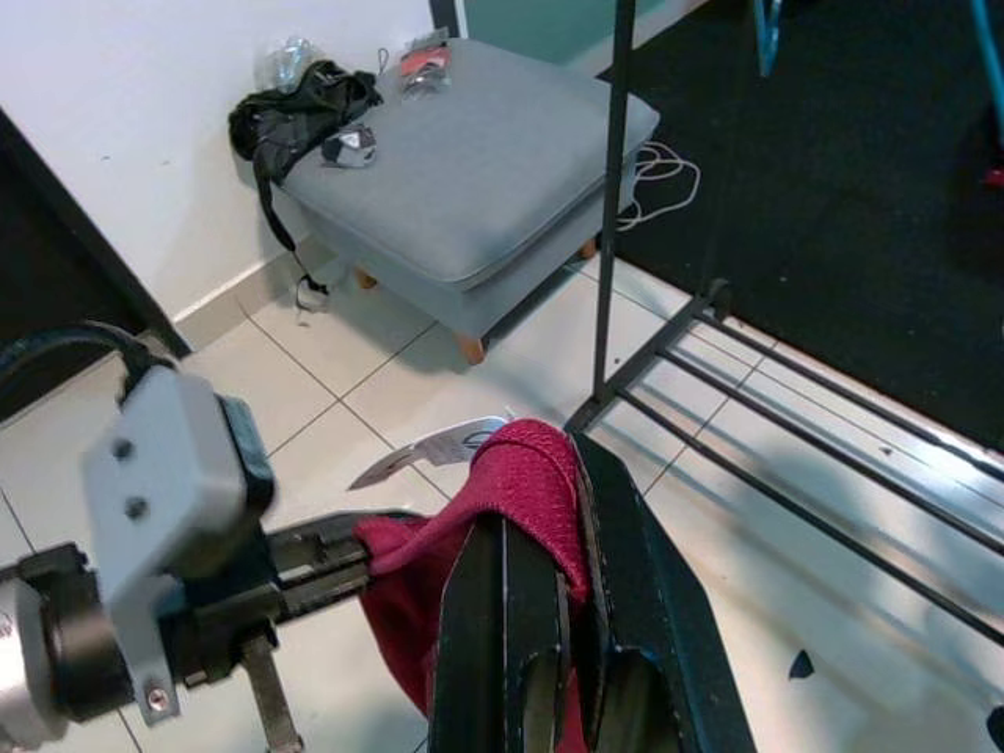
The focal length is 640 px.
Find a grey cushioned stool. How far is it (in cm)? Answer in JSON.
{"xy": [479, 195], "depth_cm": 100.3}
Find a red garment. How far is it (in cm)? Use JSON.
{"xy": [524, 471], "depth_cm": 8.4}
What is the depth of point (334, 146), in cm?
109.2
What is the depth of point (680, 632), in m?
0.068
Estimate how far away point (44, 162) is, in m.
1.009
